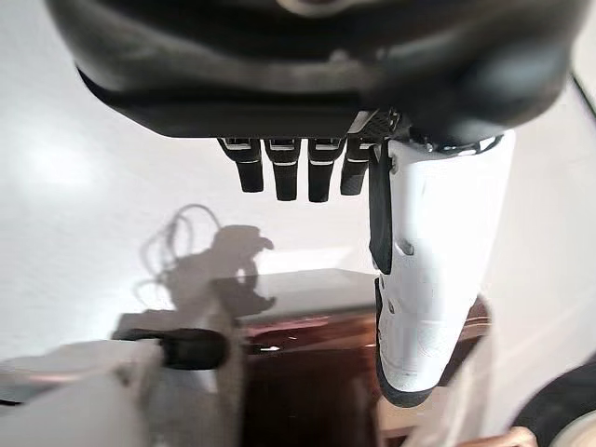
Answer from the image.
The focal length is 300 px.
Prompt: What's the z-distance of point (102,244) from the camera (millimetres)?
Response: 495

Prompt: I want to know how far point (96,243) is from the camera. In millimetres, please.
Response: 493

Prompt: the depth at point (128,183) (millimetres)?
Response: 534

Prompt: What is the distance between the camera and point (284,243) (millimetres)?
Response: 603

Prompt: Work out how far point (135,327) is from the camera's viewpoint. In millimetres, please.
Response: 481

